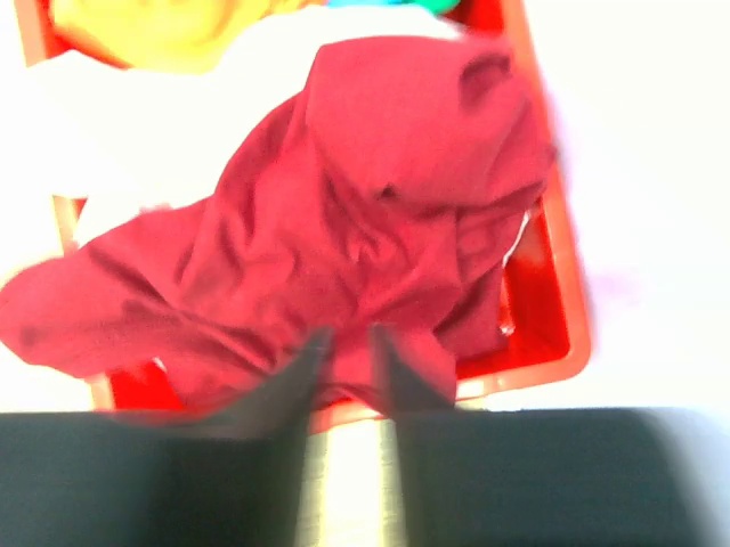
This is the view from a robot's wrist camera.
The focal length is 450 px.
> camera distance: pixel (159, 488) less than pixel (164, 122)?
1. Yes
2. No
1. Yes
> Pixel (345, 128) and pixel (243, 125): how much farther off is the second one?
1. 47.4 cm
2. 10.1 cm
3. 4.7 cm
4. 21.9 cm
2. 10.1 cm
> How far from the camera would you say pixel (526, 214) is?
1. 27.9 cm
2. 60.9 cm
1. 27.9 cm
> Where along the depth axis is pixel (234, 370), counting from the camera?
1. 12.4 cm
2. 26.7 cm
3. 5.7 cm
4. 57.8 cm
2. 26.7 cm
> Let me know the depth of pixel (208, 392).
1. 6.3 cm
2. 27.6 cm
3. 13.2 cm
2. 27.6 cm
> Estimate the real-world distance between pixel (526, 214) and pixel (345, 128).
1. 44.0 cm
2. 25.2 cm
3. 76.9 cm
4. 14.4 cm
4. 14.4 cm
